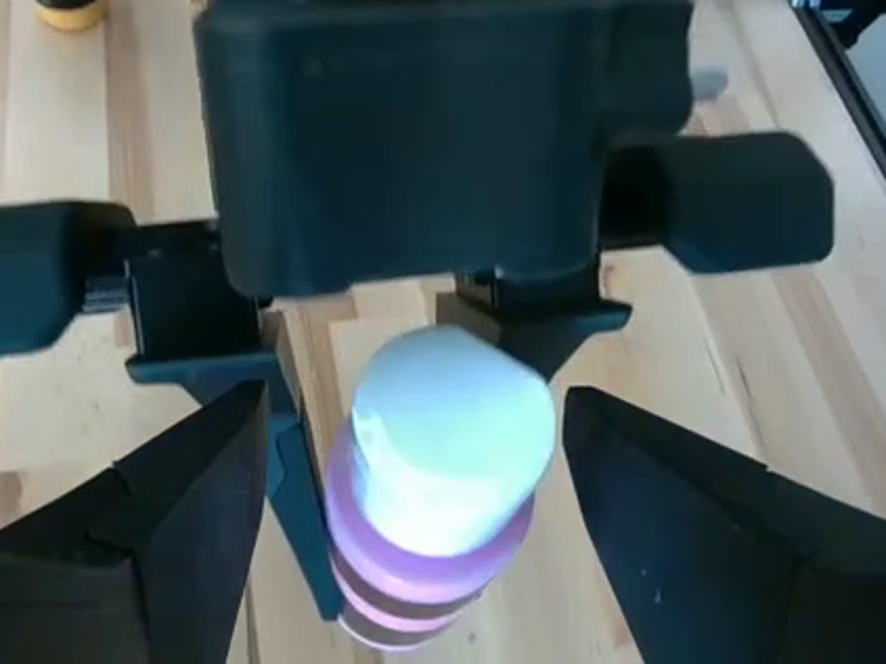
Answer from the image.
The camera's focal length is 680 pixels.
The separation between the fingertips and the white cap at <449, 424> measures 0.022 metres.
